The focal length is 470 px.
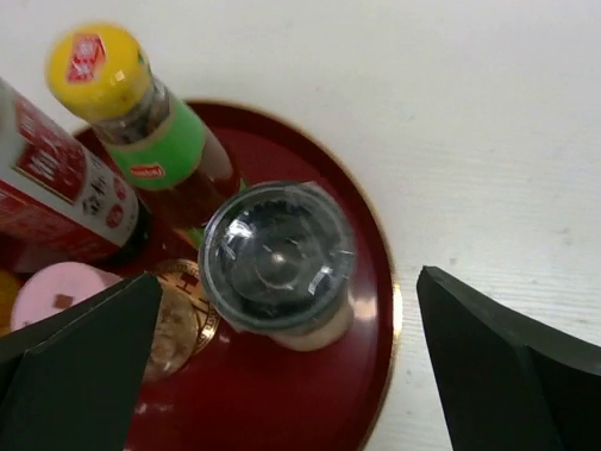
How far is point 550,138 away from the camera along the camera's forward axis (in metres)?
0.331

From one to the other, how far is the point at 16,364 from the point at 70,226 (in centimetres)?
19.9

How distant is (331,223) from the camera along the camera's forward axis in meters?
0.186

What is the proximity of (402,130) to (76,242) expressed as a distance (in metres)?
0.234

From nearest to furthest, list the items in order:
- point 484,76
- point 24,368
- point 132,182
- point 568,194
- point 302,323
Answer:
point 24,368 → point 302,323 → point 132,182 → point 568,194 → point 484,76

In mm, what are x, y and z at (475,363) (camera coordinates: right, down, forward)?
(37, 29, 99)

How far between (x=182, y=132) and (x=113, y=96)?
0.040 metres

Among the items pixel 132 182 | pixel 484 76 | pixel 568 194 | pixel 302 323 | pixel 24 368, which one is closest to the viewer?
pixel 24 368

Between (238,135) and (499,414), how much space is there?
0.977 feet

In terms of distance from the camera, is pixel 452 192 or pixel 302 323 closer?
pixel 302 323

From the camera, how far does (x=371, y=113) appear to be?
1.159 ft

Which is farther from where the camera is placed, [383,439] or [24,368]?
[383,439]

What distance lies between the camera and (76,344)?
0.315 feet

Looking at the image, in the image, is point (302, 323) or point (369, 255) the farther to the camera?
point (369, 255)

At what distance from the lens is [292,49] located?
1.246 feet

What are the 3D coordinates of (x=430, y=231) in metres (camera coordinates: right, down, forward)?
(0.089, 0.004, 0.320)

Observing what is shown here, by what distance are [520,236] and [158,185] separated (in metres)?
0.237

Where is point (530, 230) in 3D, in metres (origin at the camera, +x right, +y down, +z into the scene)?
(0.155, 0.003, 0.313)

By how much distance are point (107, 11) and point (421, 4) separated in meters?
0.276

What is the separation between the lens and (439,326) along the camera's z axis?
0.414 feet

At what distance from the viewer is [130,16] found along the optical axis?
0.411 meters

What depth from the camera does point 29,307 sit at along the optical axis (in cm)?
21.8

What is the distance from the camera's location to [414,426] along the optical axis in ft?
0.932
